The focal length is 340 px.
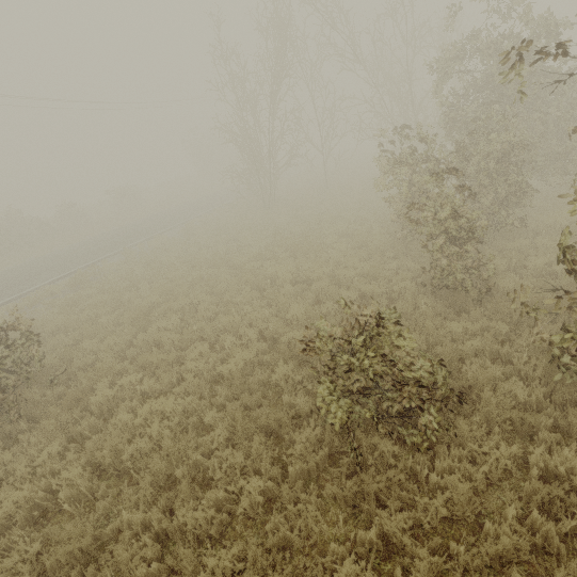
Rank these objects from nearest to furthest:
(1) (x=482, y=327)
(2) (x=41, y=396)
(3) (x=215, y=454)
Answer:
1. (3) (x=215, y=454)
2. (1) (x=482, y=327)
3. (2) (x=41, y=396)

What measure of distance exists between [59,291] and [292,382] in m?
13.3

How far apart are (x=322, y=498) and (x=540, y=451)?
116 inches

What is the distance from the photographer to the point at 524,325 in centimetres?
711

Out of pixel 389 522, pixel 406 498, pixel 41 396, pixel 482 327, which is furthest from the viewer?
pixel 41 396

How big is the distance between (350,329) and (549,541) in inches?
130

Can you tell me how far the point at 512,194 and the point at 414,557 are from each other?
10.5 m

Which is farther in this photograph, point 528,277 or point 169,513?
point 528,277

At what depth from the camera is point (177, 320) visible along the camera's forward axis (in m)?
9.88

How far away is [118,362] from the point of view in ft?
31.3

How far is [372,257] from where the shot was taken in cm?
1209

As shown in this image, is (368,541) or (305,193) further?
(305,193)

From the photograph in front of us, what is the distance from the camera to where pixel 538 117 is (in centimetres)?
1195

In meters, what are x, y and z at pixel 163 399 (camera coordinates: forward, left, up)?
(6.75, 2.41, -2.12)

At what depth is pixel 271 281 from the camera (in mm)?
12445

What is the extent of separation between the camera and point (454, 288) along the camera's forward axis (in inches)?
323

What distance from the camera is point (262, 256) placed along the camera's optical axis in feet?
45.9

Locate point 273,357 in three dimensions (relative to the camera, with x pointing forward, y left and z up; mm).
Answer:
(7122, 306, -1410)

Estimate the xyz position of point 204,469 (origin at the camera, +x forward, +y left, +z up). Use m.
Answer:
(5.86, 1.40, -3.00)

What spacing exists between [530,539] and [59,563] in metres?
5.83

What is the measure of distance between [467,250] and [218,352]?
22.0ft

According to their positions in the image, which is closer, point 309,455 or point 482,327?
point 309,455
